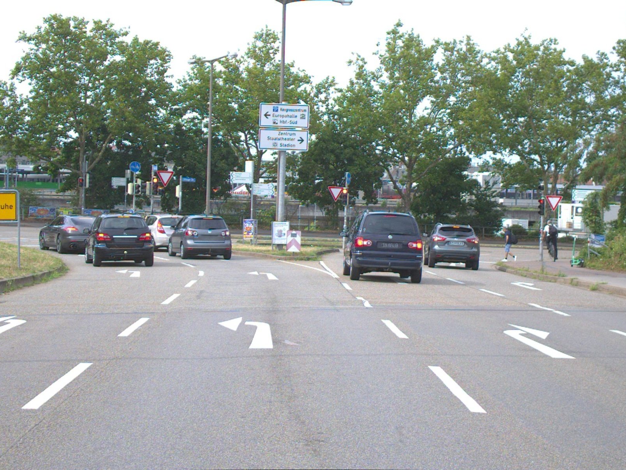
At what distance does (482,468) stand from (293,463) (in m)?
1.11

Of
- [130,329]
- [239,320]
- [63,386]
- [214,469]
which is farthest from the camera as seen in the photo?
[239,320]

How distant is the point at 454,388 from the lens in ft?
37.7

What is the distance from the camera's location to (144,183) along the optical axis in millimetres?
74594

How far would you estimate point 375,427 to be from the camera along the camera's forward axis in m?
9.37

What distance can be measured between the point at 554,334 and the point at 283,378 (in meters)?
6.88

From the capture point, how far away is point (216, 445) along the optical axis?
860cm

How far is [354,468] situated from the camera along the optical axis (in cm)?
777

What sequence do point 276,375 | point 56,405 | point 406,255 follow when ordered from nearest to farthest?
point 56,405 → point 276,375 → point 406,255

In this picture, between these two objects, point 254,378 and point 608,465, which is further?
point 254,378

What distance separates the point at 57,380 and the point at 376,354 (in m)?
3.92

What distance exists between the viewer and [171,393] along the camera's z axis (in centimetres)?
1080

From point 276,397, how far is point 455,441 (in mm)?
2183

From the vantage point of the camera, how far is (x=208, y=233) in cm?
4617

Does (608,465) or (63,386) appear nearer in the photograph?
(608,465)

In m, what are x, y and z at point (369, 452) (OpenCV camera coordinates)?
(0.35, 1.35, 8.41)

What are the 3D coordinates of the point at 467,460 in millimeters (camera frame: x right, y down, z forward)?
(942, 1359, 8180)

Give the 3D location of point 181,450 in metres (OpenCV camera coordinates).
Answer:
(-0.82, 1.32, 8.32)

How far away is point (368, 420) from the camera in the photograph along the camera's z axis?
9603mm

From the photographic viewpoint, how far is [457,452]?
8.52 m

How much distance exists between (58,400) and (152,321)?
7.67 m

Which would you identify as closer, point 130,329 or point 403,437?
point 403,437

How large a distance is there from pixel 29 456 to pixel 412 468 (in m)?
2.30
